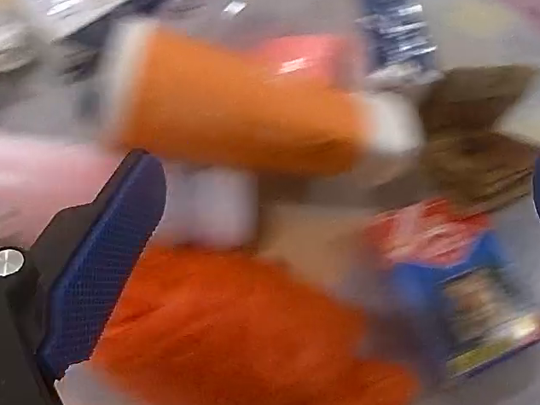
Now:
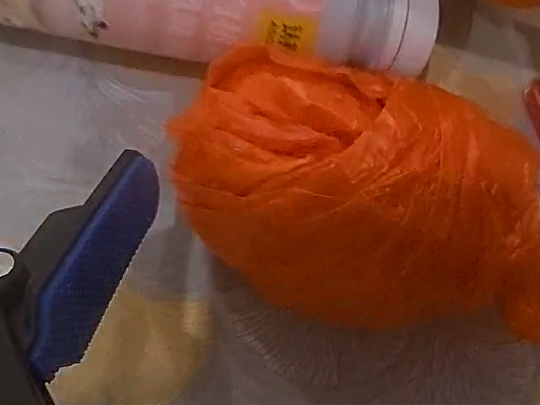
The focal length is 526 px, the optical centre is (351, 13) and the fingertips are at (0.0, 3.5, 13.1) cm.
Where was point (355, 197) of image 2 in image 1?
[152, 351]
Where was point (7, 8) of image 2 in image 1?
out of view
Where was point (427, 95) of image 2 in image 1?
[225, 267]
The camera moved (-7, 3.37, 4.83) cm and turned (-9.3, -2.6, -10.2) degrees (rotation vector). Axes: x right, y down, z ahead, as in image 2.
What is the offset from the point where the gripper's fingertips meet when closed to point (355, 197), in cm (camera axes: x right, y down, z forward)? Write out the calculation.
In image 1: (152, 351)
Lens distortion: too large to triangulate
Depth ≈ 9.7 cm
Right of the camera = (x - centre x) × depth / focal length = (355 - 351) × 9.7 / 526 = 0.1 cm
Down from the camera = (y - centre y) × depth / focal length = (197 - 13) × 9.7 / 526 = 3.4 cm
From the fingertips = (right, down, depth) - fingertips = (0.1, 3.4, 9.7) - (0.0, 3.5, 13.1) = (0.1, -0.1, -3.4) cm
Between the fingers? maybe
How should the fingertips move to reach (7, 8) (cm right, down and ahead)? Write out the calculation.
In image 1: out of view, so can't triangulate
Depth ≈ 12.2 cm
Right of the camera ≈ -9.5 cm
Down from the camera ≈ -0.1 cm
From the fingertips = (right, down, depth) - fingertips = (-9.5, -0.1, 12.2) - (0.0, 3.5, 13.1) = (-9.5, -3.6, -0.9) cm
Between the fingers? no
